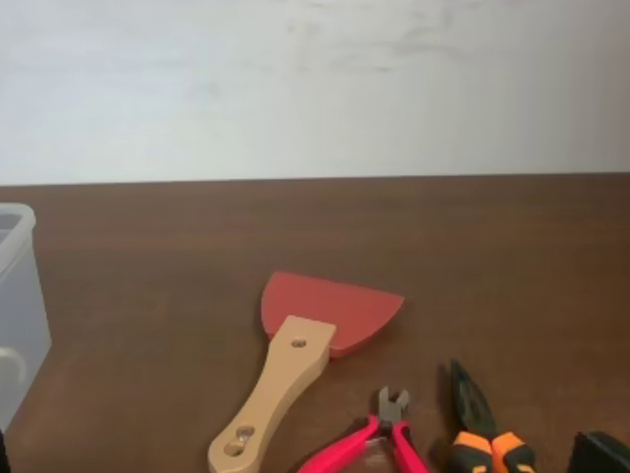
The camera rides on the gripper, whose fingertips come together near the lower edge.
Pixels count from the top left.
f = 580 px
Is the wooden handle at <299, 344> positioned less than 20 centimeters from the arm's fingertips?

no

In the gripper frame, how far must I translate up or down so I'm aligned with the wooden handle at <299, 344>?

down: 13.9 centimeters

